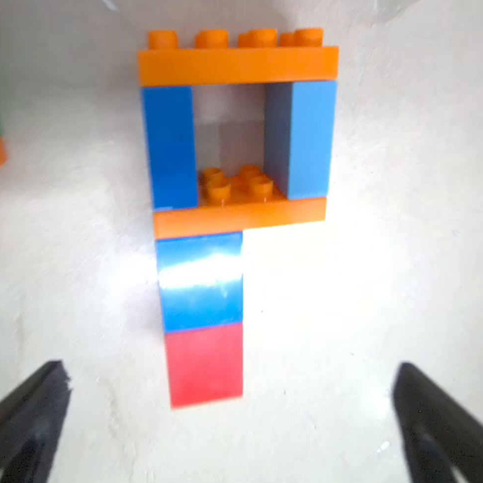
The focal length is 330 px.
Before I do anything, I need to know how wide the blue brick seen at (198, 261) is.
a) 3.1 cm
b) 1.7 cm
a)
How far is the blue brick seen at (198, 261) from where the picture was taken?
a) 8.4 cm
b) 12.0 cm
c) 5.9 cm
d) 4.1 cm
b)
